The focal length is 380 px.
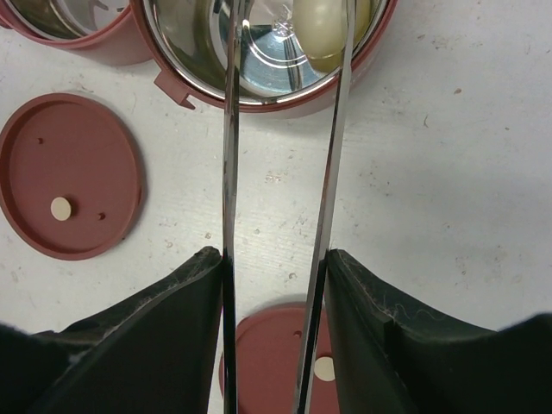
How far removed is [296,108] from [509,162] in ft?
0.552

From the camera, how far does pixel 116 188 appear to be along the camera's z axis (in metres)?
0.326

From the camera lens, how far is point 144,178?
1.058ft

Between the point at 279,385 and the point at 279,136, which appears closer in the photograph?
the point at 279,136

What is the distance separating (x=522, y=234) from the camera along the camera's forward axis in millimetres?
266

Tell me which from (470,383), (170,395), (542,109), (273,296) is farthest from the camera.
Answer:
(273,296)

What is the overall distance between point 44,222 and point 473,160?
367 mm

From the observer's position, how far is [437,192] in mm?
274

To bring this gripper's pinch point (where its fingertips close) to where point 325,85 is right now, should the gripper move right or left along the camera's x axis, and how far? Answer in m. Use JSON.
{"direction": "right", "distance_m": 0.027}

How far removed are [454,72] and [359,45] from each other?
0.360 feet

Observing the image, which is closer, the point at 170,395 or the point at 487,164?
the point at 170,395

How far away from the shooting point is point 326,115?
283 mm

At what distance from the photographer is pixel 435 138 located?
268 millimetres

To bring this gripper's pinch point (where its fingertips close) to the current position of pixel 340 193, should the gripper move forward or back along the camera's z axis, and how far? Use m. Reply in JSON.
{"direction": "forward", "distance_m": 0.139}

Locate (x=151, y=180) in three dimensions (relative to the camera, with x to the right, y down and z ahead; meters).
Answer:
(-0.106, -0.023, 0.321)

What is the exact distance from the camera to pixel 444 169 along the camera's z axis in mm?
271

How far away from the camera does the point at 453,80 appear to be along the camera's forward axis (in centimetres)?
26.0

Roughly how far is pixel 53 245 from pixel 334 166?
266 mm

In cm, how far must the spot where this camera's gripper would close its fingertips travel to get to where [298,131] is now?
16.0

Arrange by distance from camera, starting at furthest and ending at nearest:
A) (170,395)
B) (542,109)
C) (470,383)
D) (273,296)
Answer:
(273,296)
(542,109)
(170,395)
(470,383)

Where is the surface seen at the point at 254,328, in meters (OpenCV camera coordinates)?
(-0.018, 0.102, 0.316)

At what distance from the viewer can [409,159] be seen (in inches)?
10.81

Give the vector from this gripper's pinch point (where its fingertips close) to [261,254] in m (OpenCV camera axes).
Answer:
(-0.010, 0.021, 0.161)

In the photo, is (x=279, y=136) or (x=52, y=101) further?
(x=52, y=101)

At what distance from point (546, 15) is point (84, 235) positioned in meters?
0.396

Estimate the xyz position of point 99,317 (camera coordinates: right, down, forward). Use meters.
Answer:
(-0.037, 0.023, 0.079)
